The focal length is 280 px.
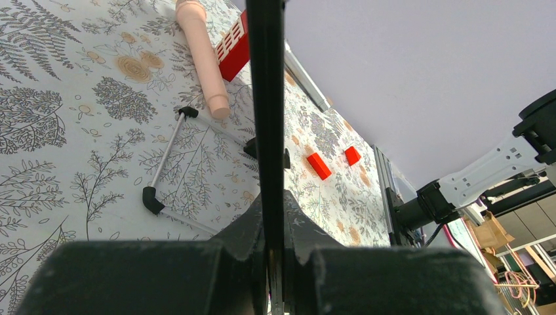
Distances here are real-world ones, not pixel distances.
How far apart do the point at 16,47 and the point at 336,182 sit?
0.477 m

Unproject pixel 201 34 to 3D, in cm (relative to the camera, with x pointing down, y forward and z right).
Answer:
(-19.4, 43.3, -12.0)

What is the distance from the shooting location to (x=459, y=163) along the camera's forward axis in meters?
0.900

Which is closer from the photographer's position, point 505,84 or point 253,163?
point 253,163

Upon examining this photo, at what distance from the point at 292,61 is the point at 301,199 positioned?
0.420 meters

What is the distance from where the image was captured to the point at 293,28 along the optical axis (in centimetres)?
75.1

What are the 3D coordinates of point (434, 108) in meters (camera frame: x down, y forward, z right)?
(-0.151, 0.815, 0.451)

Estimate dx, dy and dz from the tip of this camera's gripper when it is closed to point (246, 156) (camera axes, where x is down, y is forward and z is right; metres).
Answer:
(-0.024, 0.240, -0.043)

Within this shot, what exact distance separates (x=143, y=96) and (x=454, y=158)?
92.0cm

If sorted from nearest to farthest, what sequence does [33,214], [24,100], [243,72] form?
[33,214], [24,100], [243,72]

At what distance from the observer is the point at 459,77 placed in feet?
2.484

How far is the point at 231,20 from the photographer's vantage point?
646 millimetres

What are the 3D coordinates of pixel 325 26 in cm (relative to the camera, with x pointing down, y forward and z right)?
(-35.2, 73.7, 12.1)

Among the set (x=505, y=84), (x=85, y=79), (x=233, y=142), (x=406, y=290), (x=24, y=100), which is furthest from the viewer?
(x=505, y=84)

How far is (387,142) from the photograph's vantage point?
2.953 ft

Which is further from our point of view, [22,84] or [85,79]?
[85,79]

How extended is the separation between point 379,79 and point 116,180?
736mm

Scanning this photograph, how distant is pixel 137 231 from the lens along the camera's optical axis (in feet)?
0.741

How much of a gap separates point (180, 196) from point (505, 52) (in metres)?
0.854

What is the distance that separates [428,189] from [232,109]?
44.4cm

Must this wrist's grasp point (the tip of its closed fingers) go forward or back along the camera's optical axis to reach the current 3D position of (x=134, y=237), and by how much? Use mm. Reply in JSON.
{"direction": "forward", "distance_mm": 73}

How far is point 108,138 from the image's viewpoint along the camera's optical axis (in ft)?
0.836

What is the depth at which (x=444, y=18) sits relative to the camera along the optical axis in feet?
2.252

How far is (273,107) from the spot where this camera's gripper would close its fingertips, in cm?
10.1

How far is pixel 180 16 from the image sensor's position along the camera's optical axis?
44.5 cm

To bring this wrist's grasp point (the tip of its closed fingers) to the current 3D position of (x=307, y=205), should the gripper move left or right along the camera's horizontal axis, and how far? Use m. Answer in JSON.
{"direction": "right", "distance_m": 0.044}

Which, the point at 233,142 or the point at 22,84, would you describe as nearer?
the point at 22,84
